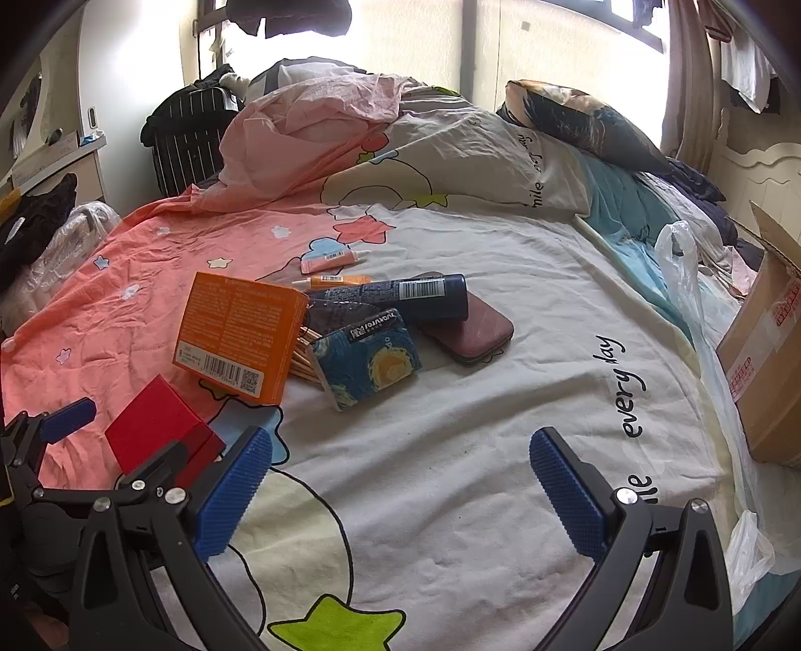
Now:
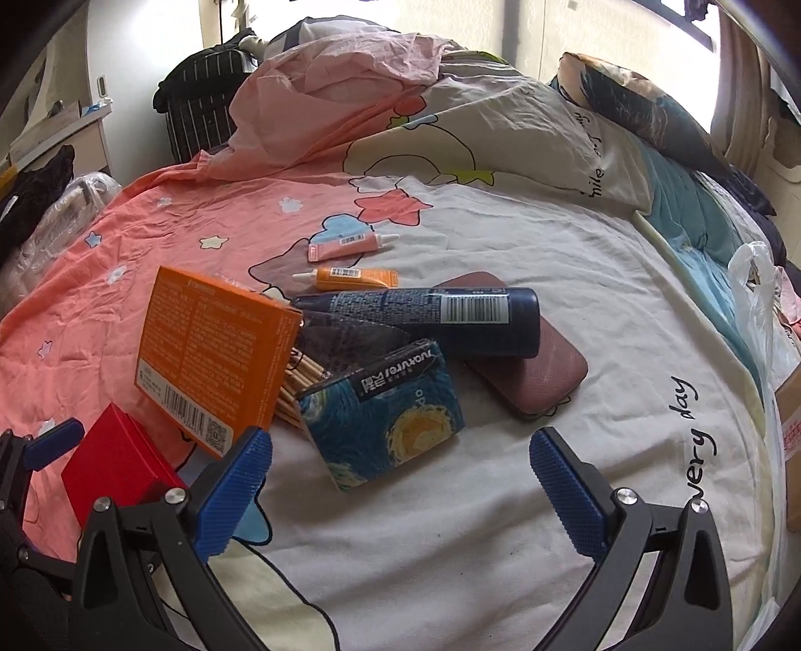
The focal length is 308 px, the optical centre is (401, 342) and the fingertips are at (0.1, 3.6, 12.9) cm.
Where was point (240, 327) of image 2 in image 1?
[269, 305]
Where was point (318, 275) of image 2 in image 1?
[311, 281]
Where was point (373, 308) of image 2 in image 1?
[354, 294]
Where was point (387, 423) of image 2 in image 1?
[368, 358]
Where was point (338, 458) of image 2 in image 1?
[337, 381]
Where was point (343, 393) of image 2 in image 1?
[339, 338]
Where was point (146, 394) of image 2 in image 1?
[185, 367]
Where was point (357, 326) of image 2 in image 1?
[344, 305]
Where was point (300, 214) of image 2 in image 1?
[290, 238]
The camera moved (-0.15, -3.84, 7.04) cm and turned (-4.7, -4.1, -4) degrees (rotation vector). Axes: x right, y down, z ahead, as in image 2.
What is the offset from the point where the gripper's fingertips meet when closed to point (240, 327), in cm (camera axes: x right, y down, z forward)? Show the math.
Match in image 1: (269, 305)
Lens distortion: large, but it has little effect on this depth
Corrected for the turn = (269, 305) rotated by (4.7, 4.1, 4) degrees = (296, 272)
Shift in x = 296 - 240 = 56 px
Pixels from centre = 296 - 401 = -105 px
Depth = (focal length · move right - pixels from centre · move ahead) / shift = (308 · (-0.15) - (-105) · 7.04) / 56 = (-46.2 - (-739.2)) / 56 = 693 / 56 = 12.4 cm
Right of the camera ≈ -7.2 cm
Down from the camera ≈ -0.7 cm
Offset = (right, down, depth) - fingertips = (-7.2, -0.7, 12.4) - (0.1, 3.6, 12.9) = (-7.3, -4.3, -0.5) cm
Between the fingers? no
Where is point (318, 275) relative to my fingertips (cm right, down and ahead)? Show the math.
Match in image 1: (311, 281)
Lens distortion: small
Corrected for the turn = (311, 281) rotated by (4.7, 4.1, 4) degrees = (338, 250)
Shift in y = 250 - 275 = -25 px
Pixels from centre = 250 - 342 = -92 px
Depth = (focal length · move down - pixels from centre · move ahead) / shift = (308 · (-3.84) - (-92) · 7.04) / (-25) = (-1182.72 - (-647.68)) / (-25) = -535.04 / (-25) = 21.4 cm
Right of the camera ≈ -6.0 cm
Down from the camera ≈ -4.8 cm
Offset = (right, down, depth) - fingertips = (-6.0, -4.8, 21.4) - (0.1, 3.6, 12.9) = (-6.1, -8.4, 8.5) cm
Between the fingers? no
